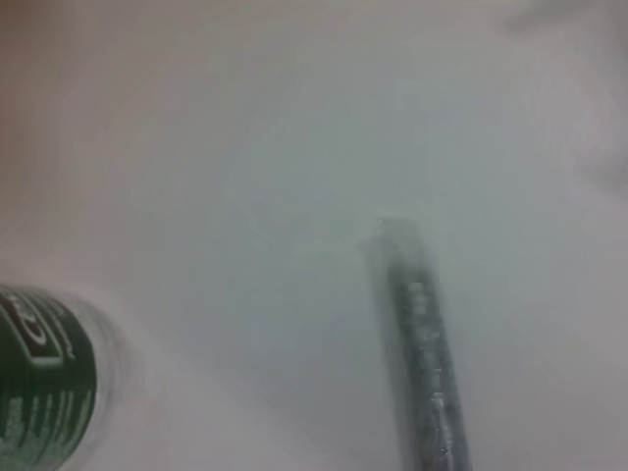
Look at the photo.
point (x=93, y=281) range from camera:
204 mm
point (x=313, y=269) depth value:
200 mm
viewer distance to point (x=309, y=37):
216 mm
